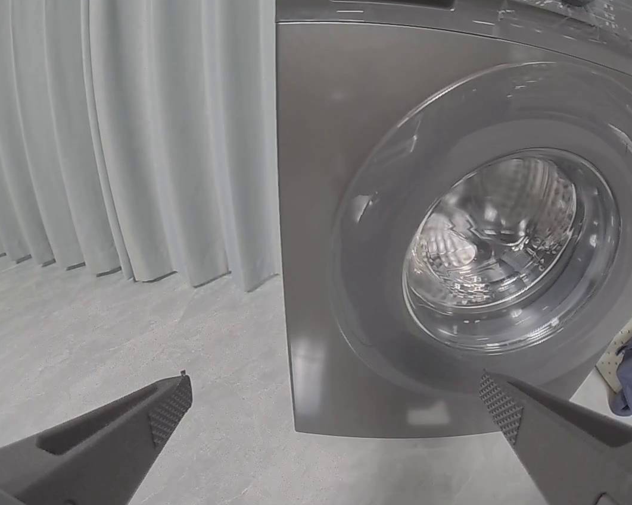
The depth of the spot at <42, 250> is 106cm.
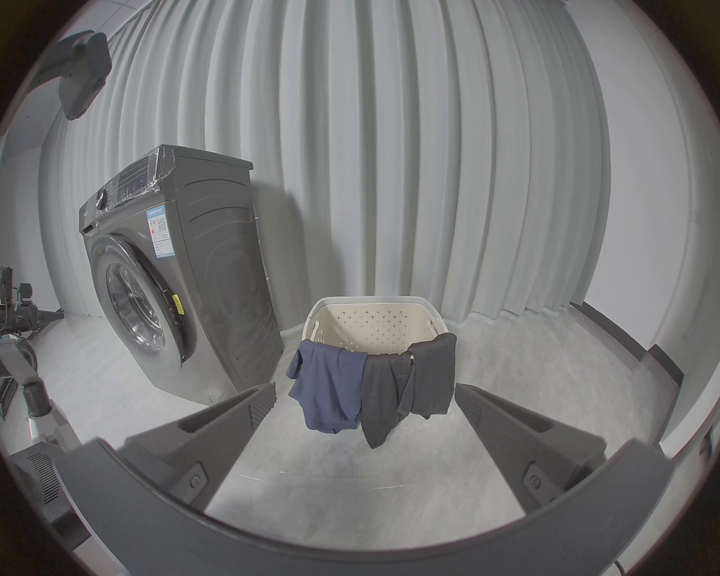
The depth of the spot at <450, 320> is 109cm.
